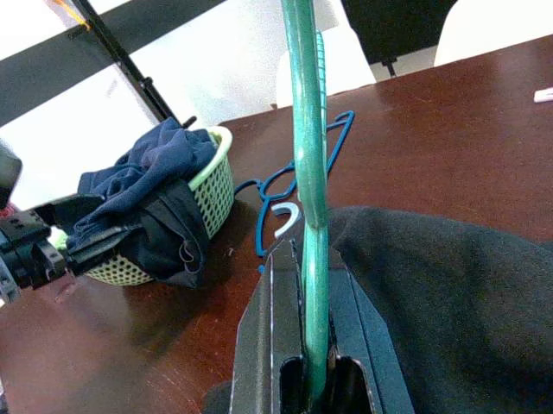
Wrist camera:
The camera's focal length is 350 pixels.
**Question:** Locate the pale green basket with one point. Not visible? Then just say NOT_FOUND.
**Answer:** column 215, row 186

